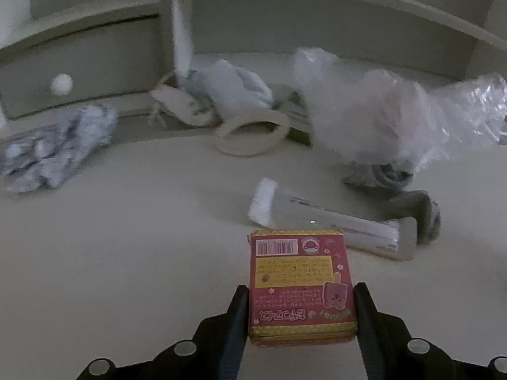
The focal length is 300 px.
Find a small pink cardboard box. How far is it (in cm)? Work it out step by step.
Pixel: (300, 287)
Opposite edges: (249, 287), (352, 287)
Apparent size = 352 - 249 = 103 px
Actual size ≈ 4.0 cm
Depth = focal length * actual size / apparent size = 300 * 4.0 / 103 = 11.7 cm
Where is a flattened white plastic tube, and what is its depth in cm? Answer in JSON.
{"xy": [326, 217], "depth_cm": 17.3}
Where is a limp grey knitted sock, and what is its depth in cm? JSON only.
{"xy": [423, 215], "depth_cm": 17.2}
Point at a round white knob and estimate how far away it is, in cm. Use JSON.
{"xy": [60, 85], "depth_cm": 18.3}
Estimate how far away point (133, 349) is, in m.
0.12
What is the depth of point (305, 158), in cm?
21.2
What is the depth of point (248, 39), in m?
0.30
